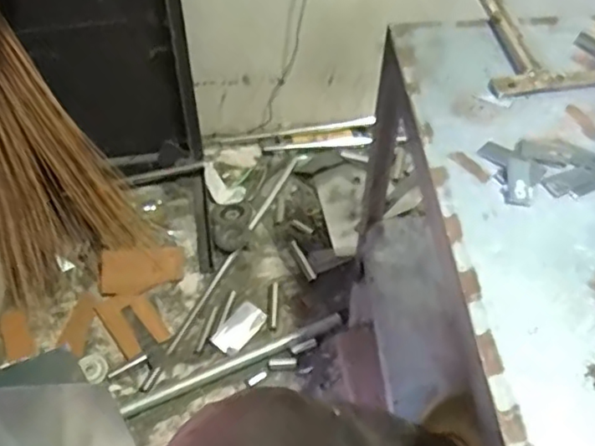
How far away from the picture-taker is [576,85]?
72.6 cm

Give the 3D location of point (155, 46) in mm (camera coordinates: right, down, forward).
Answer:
(-265, -329, 1142)

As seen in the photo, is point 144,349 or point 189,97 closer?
point 144,349

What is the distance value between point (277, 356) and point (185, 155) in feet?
1.532

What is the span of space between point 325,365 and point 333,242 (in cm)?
25.4

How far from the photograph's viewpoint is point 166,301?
1120mm

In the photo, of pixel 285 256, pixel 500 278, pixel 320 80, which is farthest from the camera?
pixel 320 80

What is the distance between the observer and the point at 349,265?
1180 mm

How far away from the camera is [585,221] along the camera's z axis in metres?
0.602

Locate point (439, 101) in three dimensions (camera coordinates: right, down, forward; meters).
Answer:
(0.161, -0.138, 0.711)

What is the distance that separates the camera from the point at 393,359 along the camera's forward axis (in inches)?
37.13

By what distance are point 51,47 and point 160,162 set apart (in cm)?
31.0

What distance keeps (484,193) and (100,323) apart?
741 millimetres

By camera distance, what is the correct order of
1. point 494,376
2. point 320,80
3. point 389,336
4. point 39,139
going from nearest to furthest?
point 494,376 → point 389,336 → point 39,139 → point 320,80

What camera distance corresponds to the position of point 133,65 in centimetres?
115.0

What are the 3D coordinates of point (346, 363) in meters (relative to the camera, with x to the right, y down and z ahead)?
(0.084, 0.240, 1.065)

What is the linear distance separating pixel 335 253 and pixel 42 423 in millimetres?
586

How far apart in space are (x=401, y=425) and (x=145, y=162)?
2.800 feet

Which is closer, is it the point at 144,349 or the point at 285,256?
the point at 144,349

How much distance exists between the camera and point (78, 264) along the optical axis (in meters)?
1.162

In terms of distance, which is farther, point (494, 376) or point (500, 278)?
point (500, 278)

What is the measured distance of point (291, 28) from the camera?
3.985 feet

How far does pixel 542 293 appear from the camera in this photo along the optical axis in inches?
21.74
